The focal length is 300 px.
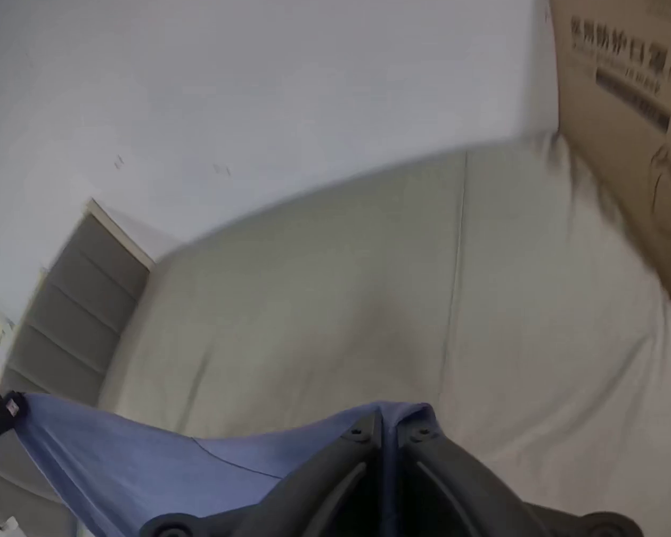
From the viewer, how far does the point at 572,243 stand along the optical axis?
0.39m

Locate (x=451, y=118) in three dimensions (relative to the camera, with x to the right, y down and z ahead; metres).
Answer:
(0.270, -0.375, 0.648)

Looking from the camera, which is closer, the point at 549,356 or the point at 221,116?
the point at 549,356

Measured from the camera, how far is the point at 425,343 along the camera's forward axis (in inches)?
16.04

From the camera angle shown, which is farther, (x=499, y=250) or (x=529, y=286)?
(x=499, y=250)

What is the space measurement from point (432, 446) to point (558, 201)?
571 mm

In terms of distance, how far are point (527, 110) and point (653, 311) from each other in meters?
0.56

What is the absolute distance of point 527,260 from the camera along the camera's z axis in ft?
1.35

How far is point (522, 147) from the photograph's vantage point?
0.60 metres

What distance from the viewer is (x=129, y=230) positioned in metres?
1.05

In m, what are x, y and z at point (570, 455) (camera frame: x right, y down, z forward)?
(0.258, 0.212, 0.224)

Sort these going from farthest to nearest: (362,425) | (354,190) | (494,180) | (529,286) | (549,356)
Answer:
1. (354,190)
2. (494,180)
3. (529,286)
4. (549,356)
5. (362,425)

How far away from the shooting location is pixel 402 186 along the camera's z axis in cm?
67.2

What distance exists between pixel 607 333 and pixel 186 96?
100.8 cm

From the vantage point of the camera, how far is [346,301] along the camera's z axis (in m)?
0.53

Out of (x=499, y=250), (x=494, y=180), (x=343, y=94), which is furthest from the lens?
(x=343, y=94)

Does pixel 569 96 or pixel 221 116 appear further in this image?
pixel 221 116

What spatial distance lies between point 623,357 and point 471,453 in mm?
241

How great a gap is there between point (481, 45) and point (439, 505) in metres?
0.77

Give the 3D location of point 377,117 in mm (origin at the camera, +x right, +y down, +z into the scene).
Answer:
(91, -370, 679)

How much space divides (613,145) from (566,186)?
0.13 meters

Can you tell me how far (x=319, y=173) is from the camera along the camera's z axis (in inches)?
32.21

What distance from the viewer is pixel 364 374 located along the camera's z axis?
42.2 cm
